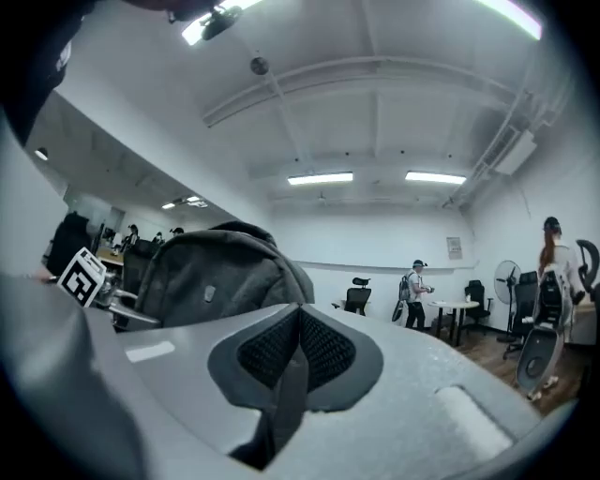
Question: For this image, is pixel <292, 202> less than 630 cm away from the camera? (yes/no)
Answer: Yes.

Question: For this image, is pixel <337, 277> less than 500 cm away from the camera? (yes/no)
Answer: Yes.

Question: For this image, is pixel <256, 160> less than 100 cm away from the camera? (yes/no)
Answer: No.

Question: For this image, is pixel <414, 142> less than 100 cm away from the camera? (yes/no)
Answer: No.

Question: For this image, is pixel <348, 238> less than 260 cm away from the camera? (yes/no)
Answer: No.

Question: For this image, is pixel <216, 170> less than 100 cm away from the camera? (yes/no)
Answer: No.

